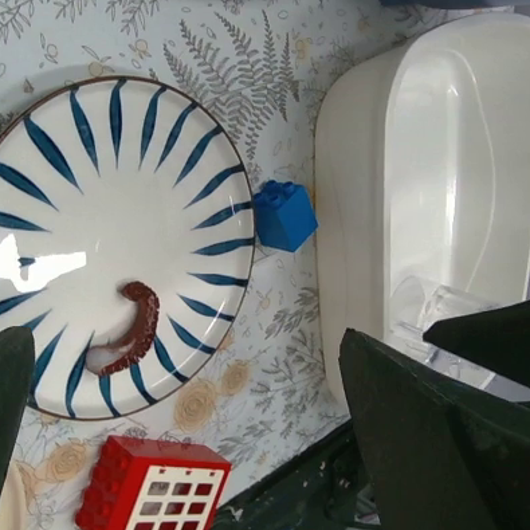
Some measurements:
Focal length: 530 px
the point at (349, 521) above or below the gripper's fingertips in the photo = Below.
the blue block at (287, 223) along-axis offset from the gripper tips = 19 cm.
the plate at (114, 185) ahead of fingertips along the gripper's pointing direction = 16 cm.
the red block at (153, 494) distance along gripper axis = 3 cm.
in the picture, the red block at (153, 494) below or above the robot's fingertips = Below.
